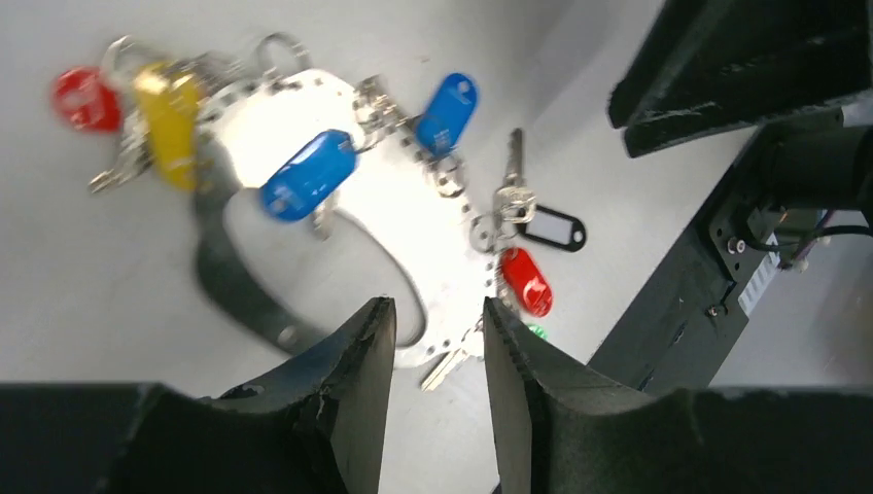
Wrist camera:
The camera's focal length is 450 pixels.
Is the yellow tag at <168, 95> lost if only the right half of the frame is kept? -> Yes.
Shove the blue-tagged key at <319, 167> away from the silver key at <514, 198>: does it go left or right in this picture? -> Left.
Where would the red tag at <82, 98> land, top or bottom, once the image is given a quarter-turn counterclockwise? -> Bottom.
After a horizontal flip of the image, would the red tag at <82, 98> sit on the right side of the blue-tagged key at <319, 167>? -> Yes.
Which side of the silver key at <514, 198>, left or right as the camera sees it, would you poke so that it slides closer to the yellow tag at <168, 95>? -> Right.
